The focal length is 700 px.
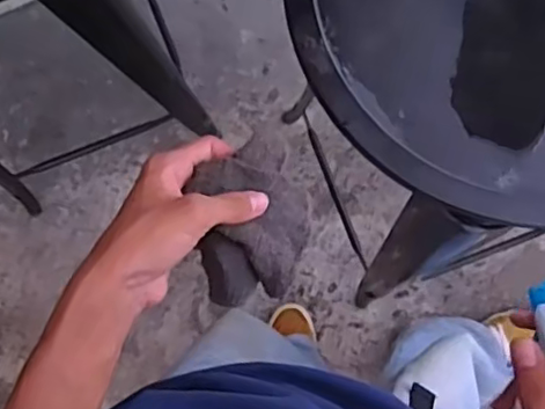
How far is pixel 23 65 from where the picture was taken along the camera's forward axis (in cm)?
146.2

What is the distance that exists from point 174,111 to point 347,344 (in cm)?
55.2

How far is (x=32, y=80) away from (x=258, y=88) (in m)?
0.469

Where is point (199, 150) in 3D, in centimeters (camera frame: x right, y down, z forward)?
(-4.7, -3.5, 45.6)

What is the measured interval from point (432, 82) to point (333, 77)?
9.2 cm

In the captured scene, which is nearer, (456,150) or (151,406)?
(151,406)

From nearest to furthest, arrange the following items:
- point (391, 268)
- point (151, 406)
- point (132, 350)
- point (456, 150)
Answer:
point (151, 406)
point (456, 150)
point (391, 268)
point (132, 350)

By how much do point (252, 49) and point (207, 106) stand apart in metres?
0.148

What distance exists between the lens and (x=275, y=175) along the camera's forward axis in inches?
18.30

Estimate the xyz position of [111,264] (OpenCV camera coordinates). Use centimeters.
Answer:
(-9.0, 3.4, 39.0)

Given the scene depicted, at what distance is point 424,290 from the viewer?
1354 mm

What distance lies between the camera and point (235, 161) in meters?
0.452

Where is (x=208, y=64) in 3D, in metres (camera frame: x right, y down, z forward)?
(-0.129, -0.284, 1.429)

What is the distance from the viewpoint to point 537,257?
134.9 centimetres

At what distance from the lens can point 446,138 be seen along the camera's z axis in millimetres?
619

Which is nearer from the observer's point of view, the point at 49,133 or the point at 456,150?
the point at 456,150

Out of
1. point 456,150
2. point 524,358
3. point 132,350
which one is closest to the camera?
point 524,358

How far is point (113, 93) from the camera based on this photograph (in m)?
1.406

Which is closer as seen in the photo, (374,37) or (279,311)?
(374,37)

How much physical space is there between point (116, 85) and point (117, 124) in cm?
8.3

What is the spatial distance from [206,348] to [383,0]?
40.0cm

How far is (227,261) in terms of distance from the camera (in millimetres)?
458

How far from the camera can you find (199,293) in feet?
4.475
